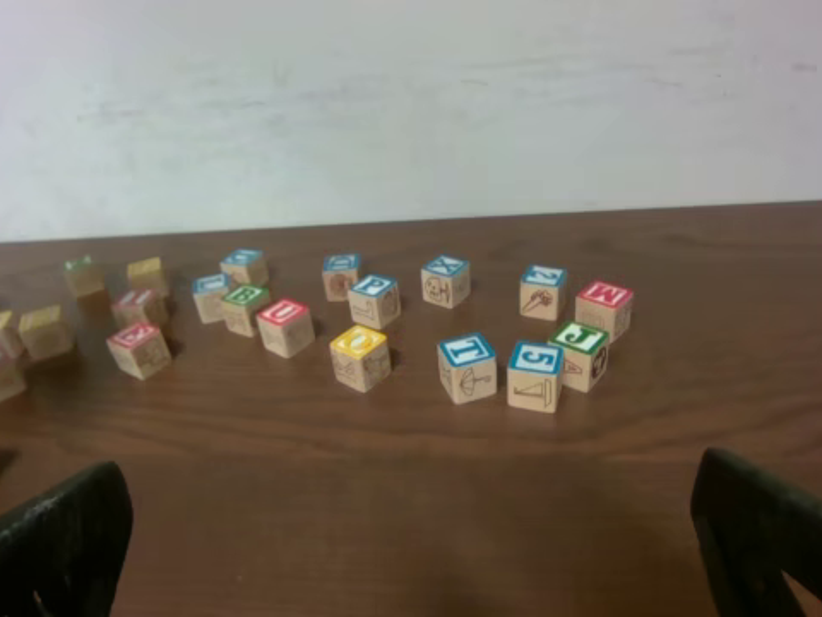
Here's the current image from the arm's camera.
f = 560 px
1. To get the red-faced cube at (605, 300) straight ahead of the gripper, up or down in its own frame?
Down.
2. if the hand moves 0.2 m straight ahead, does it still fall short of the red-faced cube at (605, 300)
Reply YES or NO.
YES.
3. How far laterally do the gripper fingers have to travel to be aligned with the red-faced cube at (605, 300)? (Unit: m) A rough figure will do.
Right by 0.14 m.
